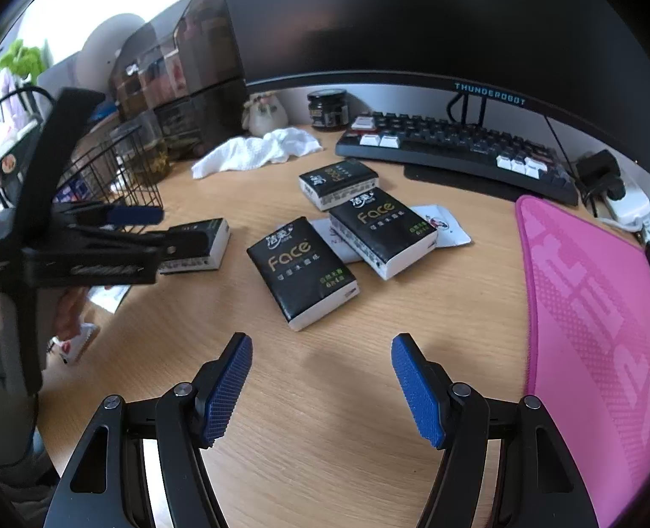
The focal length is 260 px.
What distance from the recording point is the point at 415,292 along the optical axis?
165 millimetres

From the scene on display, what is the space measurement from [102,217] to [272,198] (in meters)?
0.170

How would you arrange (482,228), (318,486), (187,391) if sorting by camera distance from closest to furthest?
1. (187,391)
2. (318,486)
3. (482,228)

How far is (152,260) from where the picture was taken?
116mm

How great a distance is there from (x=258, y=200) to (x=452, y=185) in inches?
8.03

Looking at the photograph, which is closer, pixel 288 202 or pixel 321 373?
pixel 321 373

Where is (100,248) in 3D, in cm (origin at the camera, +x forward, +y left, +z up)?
(10.0, 11.8, 0.9)

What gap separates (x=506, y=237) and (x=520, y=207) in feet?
0.179

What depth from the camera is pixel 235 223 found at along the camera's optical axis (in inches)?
9.53

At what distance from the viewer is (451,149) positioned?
0.254 metres

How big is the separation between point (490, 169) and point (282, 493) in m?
0.329

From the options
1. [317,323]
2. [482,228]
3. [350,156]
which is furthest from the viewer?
[350,156]

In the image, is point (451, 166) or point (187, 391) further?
point (451, 166)

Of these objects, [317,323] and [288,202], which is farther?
[288,202]

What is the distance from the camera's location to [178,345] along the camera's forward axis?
157 millimetres

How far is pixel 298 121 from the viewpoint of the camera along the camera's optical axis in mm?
432

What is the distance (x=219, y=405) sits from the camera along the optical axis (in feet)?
0.238

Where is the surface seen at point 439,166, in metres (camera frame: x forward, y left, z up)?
(0.257, -0.128, 0.108)

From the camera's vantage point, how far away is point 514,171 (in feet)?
0.734

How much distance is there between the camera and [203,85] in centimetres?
31.3

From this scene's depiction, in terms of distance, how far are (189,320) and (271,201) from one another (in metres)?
0.145

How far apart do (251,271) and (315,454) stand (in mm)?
137

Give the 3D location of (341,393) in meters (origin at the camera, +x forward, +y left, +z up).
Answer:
(0.127, -0.009, -0.069)
